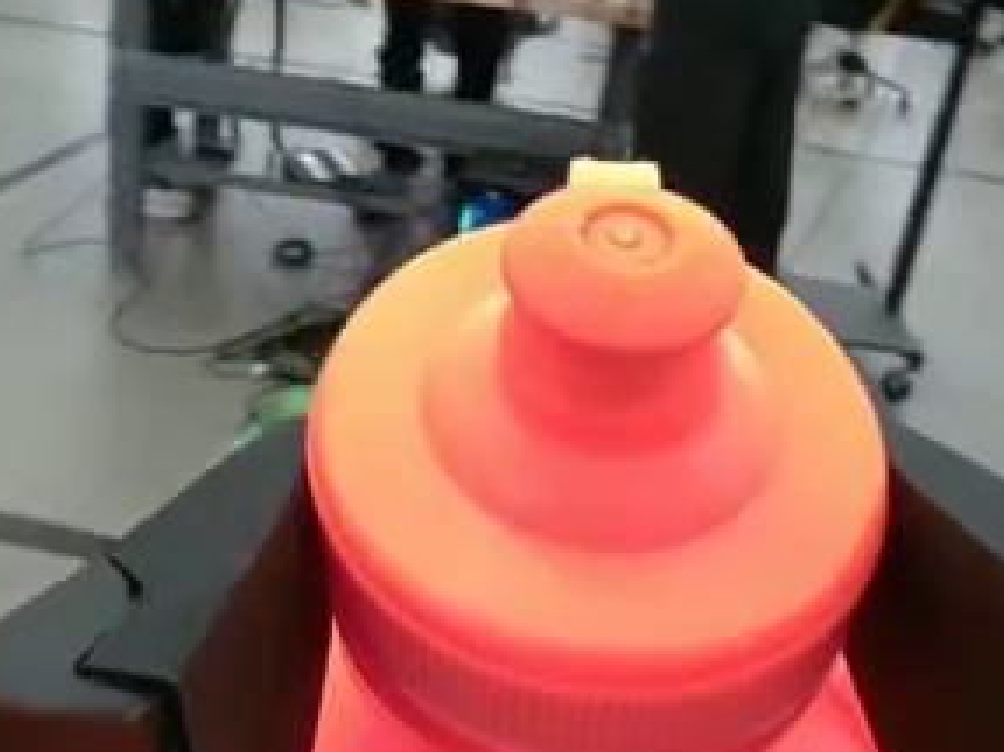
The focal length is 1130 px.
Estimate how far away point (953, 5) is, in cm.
242.0
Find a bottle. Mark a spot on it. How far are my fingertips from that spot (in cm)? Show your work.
Where the fingertips would meet: pixel (569, 452), depth ≈ 10.9 cm
Bottle: pixel (603, 449), depth ≈ 8.5 cm
Ahead = object depth - fingertip depth = 8.5 - 10.9 = -2.4 cm
Right of the fingertips ≈ 0.0 cm
Down from the fingertips ≈ -0.4 cm
Total distance = sqrt(ahead^2 + right^2 + down^2) = sqrt((-2.4)^2 + 0.0^2 + (-0.4)^2) = 2.4 cm
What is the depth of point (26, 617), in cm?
6.6
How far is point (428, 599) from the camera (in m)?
0.08
